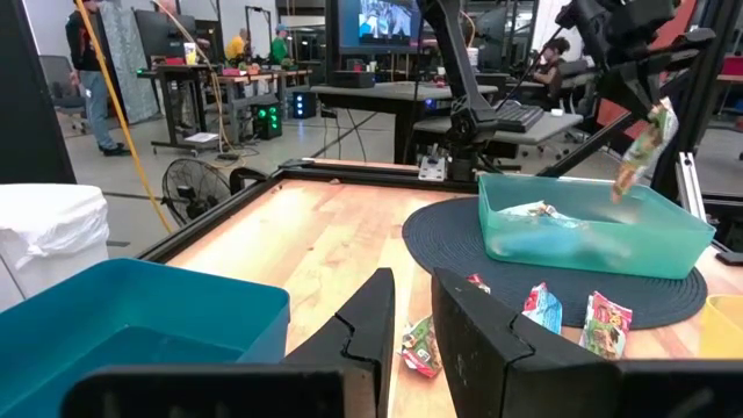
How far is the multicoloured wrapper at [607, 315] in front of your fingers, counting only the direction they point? Approx. 7.9 inches.
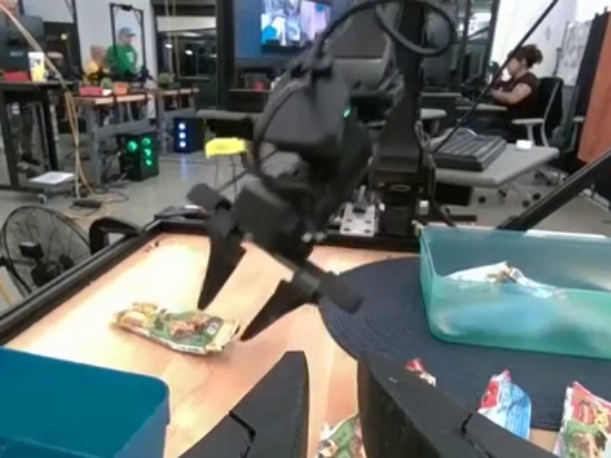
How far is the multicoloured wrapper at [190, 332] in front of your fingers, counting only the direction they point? Approx. 12.7 inches.
